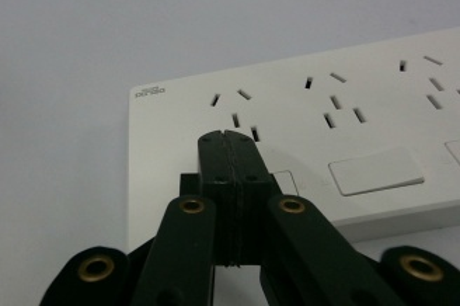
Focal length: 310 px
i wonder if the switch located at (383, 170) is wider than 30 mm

no

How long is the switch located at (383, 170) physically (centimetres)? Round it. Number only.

3

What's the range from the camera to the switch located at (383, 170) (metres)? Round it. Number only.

0.11

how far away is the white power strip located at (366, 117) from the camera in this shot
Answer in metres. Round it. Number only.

0.12

